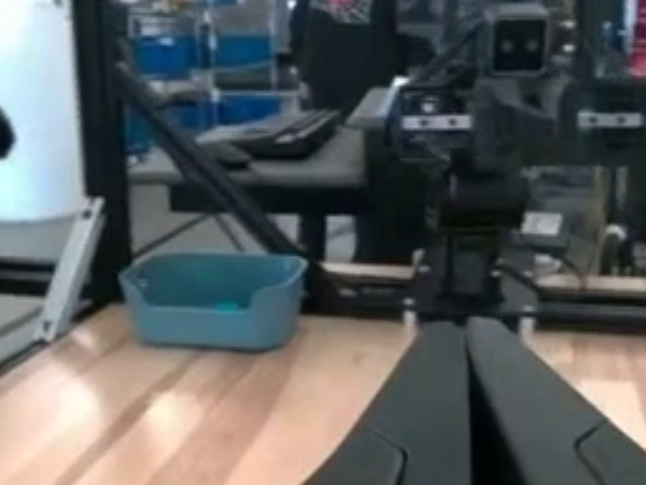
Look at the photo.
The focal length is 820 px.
Question: How far away from the viewer does point [197, 91] sit?
Answer: About 484.5 centimetres

Question: How far away from the viewer does point [116, 214] sit?
Answer: About 81.6 centimetres

Question: How far away from the viewer does point [453, 463] sit?
Answer: About 6.8 centimetres

